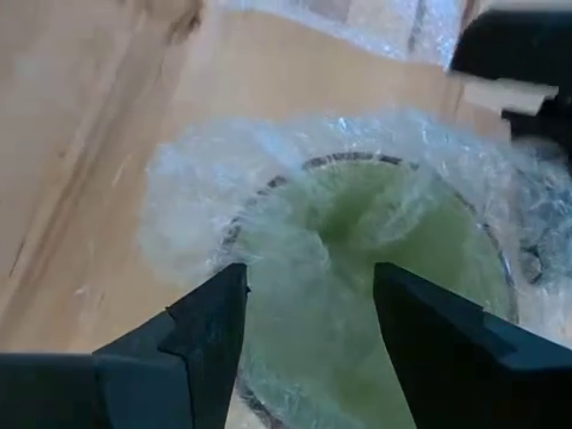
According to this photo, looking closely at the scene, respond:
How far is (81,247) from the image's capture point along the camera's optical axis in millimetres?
189

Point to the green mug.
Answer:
(448, 244)

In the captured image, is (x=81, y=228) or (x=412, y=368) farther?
(x=81, y=228)

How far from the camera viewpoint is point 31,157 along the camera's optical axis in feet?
0.639

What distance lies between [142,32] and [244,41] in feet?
0.195

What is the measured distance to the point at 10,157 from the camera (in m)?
0.193

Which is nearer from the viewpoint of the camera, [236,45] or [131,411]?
[131,411]

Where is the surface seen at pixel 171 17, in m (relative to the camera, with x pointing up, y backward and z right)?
(0.116, -0.225, -0.068)

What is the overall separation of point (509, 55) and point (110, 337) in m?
0.196

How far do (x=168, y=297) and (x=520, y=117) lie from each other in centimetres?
17.8

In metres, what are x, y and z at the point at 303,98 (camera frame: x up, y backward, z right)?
(0.068, -0.226, 0.010)

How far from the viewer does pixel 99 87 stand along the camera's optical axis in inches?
8.22

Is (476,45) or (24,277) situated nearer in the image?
(476,45)

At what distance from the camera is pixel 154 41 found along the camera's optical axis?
220 millimetres

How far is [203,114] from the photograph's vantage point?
0.704 feet

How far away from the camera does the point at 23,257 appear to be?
18.4 centimetres

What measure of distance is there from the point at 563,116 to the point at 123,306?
205 mm

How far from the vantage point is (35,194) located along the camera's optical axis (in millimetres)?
191
